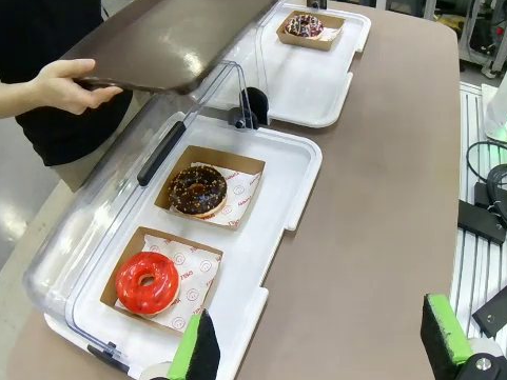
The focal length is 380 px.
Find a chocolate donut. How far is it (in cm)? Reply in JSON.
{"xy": [197, 188], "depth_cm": 59.6}
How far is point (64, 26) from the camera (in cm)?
61.4
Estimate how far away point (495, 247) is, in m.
0.71
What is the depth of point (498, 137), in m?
0.88
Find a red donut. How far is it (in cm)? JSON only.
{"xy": [149, 282], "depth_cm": 50.8}
